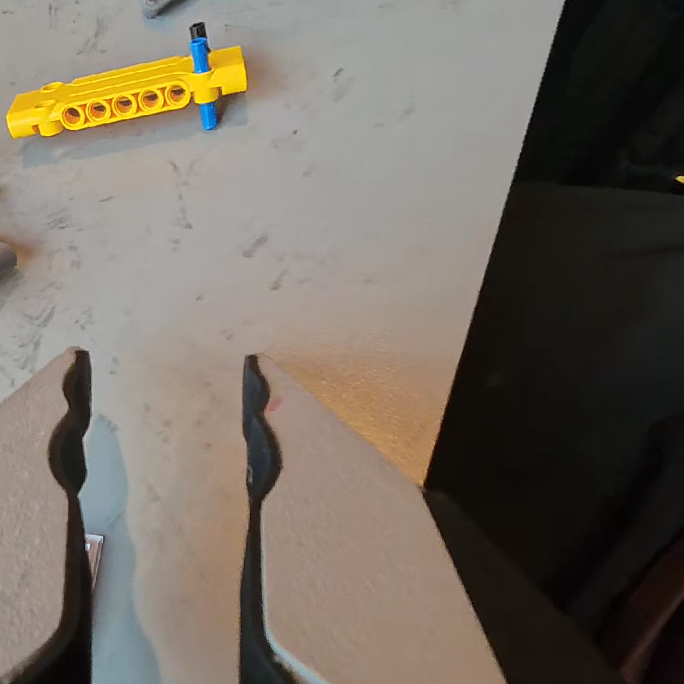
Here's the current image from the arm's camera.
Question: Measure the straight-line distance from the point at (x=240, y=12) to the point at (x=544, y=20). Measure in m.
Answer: 0.092 meters

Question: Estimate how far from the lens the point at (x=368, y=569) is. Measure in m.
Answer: 0.082 meters

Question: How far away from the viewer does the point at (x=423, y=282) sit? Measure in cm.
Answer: 18.5 centimeters

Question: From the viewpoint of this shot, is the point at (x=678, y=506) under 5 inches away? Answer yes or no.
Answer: no

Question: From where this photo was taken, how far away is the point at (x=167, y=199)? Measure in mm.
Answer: 195 millimeters

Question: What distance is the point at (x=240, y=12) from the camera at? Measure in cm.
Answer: 22.9 centimeters

